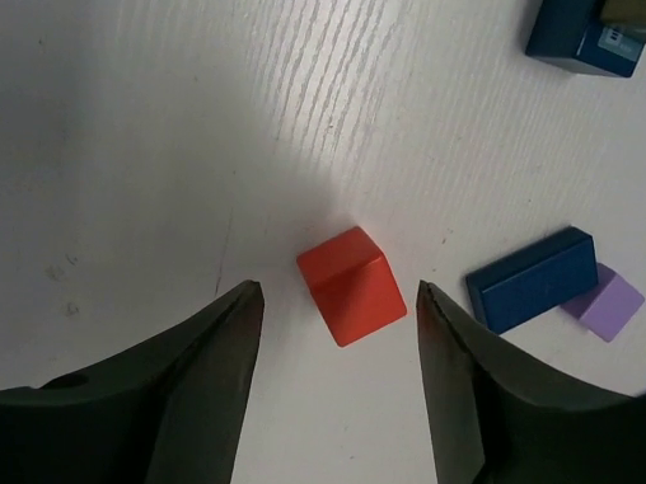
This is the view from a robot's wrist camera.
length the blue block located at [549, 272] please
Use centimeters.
6.3
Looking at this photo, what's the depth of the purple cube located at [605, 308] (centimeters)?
24.4
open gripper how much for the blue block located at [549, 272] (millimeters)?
31
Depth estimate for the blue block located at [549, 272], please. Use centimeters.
22.5
